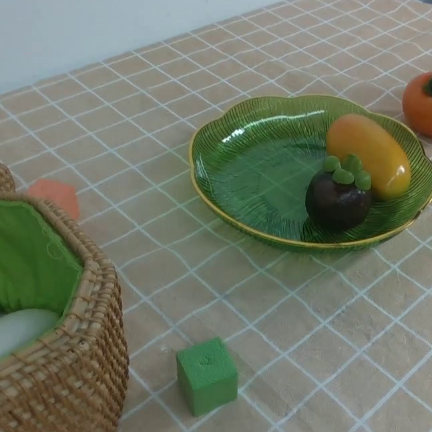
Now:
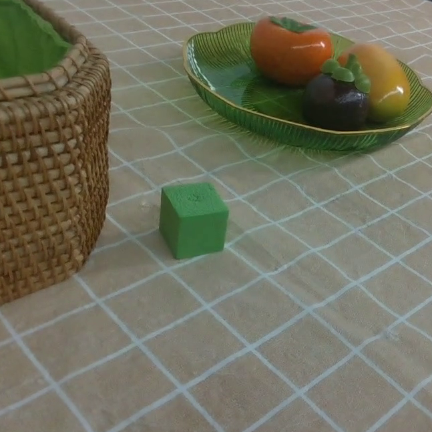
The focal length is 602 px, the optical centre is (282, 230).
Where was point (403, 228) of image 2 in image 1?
[406, 341]
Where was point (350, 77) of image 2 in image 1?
[350, 179]
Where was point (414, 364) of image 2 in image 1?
out of view
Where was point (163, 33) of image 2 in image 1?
[171, 109]
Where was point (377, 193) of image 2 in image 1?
[381, 297]
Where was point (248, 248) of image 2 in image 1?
[259, 392]
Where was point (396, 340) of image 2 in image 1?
out of view
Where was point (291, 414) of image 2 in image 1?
out of view
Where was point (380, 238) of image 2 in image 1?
[384, 357]
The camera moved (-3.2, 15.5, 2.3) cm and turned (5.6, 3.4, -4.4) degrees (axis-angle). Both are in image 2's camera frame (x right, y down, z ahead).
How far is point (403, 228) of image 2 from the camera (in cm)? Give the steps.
Match in image 1: (406, 341)
Lens distortion: small
Corrected for the turn = (406, 341) rotated by (-5.6, -3.4, 4.4) degrees = (360, 410)
Disparity in y = 410 − 228 = 182 px
Pixels from centre = 410 − 230 = 180 px
Depth = (focal length × move down − pixels from centre × move ahead) ÷ disparity = (602 × 15.5 − 180 × 2.3) ÷ 182 = (9331 − 414) ÷ 182 = 8917 ÷ 182 = 49.0 cm
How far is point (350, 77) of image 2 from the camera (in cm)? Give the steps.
Match in image 1: (350, 179)
Lens distortion: small
Corrected for the turn = (350, 179) rotated by (-5.6, -3.4, 4.4) degrees = (315, 242)
Disparity in y = 242 − 77 = 165 px
Pixels from centre = 242 − 230 = 12 px
Depth = (focal length × move down − pixels from centre × move ahead) ÷ disparity = (602 × 15.5 − 12 × 2.3) ÷ 165 = (9331 − 27.6) ÷ 165 = 9303.4 ÷ 165 = 56.4 cm
